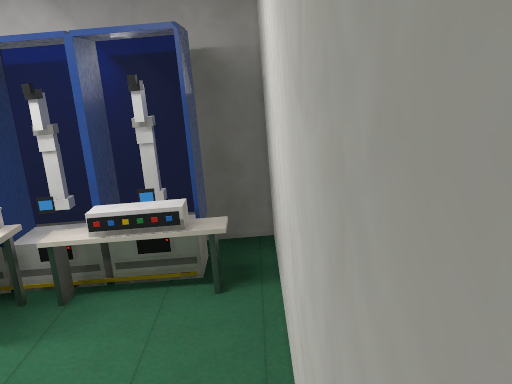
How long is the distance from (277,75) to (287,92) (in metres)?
0.630

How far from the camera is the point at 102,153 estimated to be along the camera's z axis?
5130 millimetres

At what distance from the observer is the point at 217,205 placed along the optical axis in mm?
6251

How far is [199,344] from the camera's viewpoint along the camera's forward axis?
389.0cm

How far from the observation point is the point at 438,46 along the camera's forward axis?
32.1 centimetres

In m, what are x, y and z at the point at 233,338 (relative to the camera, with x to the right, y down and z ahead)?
(-0.189, 1.229, 3.937)

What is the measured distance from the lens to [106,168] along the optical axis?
205.65 inches

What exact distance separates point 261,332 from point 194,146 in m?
2.087

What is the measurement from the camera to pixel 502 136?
0.247 m

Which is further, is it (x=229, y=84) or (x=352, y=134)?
(x=229, y=84)

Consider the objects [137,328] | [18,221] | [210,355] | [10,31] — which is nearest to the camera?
[210,355]

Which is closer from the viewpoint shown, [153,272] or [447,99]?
[447,99]

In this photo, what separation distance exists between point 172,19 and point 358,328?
560.0 centimetres

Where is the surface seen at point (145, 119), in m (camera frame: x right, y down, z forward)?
(-1.165, -0.764, 4.950)

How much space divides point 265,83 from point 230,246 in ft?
7.591

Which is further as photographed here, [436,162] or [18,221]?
[18,221]

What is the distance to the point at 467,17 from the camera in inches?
10.83

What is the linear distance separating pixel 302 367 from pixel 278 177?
1.408 meters

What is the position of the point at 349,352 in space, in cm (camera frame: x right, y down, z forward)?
(16.0, 27.5, 80.4)

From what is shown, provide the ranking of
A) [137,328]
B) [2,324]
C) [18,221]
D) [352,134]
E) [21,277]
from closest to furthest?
[352,134] < [137,328] < [2,324] < [21,277] < [18,221]

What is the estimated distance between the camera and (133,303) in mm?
4714

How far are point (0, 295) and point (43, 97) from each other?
2219mm

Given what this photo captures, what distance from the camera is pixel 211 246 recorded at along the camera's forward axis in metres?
4.640
